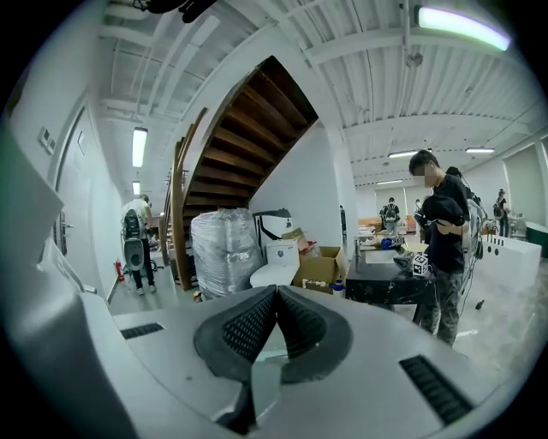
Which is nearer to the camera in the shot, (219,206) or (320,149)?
(320,149)

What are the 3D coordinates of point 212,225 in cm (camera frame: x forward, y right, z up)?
(143.7, -73.6, -6.3)

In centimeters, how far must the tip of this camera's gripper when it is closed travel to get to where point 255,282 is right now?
135.5

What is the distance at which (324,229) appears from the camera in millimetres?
2295

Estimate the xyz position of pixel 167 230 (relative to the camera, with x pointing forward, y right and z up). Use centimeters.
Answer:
(290.1, -290.9, -28.3)

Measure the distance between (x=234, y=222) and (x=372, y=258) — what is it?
157.8 cm

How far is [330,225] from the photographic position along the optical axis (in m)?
2.25

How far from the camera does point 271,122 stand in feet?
6.31

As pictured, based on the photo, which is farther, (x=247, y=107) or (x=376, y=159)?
(x=376, y=159)

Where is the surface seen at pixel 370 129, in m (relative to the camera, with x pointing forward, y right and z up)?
(2.262, 2.210, 2.092)

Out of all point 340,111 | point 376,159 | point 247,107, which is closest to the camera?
point 247,107

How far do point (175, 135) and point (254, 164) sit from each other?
173.2cm

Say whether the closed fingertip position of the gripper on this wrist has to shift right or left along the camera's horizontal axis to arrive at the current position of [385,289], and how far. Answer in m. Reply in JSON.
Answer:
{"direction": "right", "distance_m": 0.736}

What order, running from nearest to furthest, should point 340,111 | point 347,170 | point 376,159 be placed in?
point 340,111 → point 347,170 → point 376,159

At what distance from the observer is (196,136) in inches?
72.94

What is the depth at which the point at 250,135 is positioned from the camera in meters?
1.96

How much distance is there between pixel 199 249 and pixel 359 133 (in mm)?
3909

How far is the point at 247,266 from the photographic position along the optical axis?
1.59 m

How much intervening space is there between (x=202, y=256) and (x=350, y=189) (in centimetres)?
331.1

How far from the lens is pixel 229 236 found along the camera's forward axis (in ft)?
4.84

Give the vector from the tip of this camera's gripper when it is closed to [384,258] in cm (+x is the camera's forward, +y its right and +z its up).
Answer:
(91.4, 106.4, -32.5)

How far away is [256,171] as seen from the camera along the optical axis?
8.536 feet

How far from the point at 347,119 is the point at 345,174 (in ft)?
4.29

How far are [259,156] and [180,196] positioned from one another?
5.492 ft

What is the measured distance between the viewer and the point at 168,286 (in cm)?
203.2

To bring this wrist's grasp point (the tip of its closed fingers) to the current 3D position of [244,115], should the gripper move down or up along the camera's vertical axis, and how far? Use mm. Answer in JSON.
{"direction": "up", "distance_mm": 1614}

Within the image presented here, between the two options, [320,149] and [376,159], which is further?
[376,159]
